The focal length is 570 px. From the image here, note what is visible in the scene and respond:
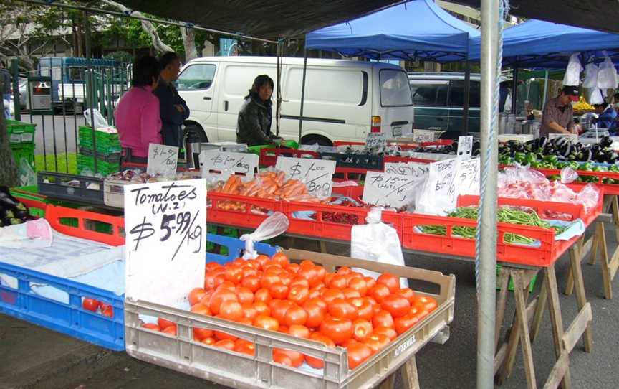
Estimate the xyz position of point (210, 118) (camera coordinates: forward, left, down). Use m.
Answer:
(11.89, 2.05, -1.59)

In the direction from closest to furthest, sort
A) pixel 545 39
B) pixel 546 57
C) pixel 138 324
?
pixel 138 324 < pixel 545 39 < pixel 546 57

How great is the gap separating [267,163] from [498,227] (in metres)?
3.81

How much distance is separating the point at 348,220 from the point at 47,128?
60.3 feet

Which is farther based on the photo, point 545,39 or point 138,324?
point 545,39

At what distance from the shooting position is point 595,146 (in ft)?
22.2

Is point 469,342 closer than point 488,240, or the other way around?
point 488,240

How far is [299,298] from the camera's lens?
7.45 ft

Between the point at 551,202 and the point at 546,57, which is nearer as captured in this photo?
the point at 551,202

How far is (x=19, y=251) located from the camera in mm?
3043

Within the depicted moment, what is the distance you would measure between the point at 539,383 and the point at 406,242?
131 centimetres

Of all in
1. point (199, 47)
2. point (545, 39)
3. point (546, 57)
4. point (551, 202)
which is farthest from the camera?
point (199, 47)

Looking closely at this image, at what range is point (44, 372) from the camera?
3418mm

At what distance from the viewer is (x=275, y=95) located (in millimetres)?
12297

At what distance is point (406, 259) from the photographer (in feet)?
20.4

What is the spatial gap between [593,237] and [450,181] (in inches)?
82.3

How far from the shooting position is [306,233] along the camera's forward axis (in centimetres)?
365

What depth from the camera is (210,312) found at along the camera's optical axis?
219cm

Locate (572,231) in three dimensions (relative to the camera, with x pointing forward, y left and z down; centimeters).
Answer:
(334, -154, 22)

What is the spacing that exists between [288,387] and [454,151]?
5.74 m

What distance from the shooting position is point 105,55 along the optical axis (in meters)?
35.3

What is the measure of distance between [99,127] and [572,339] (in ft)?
27.8

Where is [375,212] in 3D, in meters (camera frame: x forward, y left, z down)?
(3.15, -0.37, 0.10)
